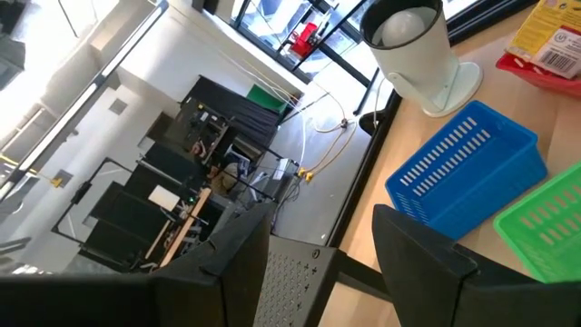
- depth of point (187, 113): 3.13 m
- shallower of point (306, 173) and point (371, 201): point (371, 201)
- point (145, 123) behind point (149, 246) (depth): 1.10 m
